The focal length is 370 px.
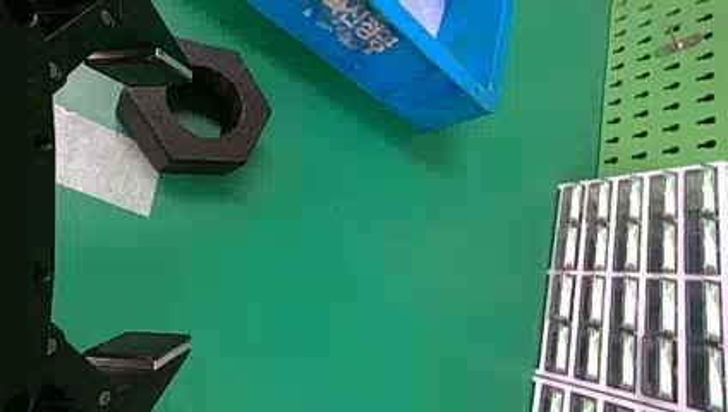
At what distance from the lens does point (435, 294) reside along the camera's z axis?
451mm

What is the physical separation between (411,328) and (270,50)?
32.7 centimetres

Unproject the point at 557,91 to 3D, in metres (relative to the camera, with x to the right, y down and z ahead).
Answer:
(0.361, -0.222, 0.695)

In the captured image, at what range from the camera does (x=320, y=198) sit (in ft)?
1.190

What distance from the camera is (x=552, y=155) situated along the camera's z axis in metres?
0.662

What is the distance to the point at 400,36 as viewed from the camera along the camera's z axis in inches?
12.95

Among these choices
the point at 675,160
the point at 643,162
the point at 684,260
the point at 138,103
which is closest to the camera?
the point at 138,103

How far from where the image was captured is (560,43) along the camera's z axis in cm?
72.2

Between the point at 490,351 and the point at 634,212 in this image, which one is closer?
the point at 490,351

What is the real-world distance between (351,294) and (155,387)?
260 mm

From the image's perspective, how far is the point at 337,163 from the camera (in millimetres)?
379

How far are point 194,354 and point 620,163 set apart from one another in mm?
824

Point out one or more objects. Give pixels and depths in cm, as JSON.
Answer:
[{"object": "nut", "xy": [210, 157], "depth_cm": 25.0}]

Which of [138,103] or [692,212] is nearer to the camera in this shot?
[138,103]

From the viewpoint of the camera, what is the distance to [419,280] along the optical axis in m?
0.436

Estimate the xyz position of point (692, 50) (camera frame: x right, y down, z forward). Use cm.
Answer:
(65.1, -31.6, 73.0)

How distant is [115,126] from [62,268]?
0.102 meters

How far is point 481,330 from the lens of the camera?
1.643 ft
